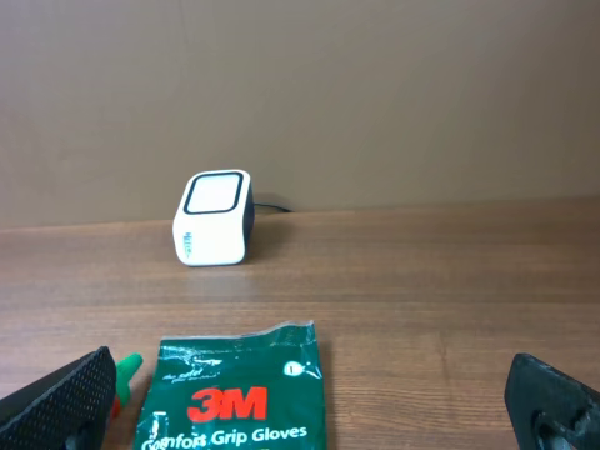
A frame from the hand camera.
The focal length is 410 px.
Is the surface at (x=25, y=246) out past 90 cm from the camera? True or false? False
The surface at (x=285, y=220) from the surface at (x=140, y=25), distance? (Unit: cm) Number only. 33.4
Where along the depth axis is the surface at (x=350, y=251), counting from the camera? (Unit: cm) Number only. 51.6
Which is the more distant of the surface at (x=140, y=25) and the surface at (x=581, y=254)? surface at (x=140, y=25)
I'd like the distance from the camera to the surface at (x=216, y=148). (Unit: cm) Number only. 61.7
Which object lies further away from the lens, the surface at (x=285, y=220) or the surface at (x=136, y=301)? surface at (x=285, y=220)
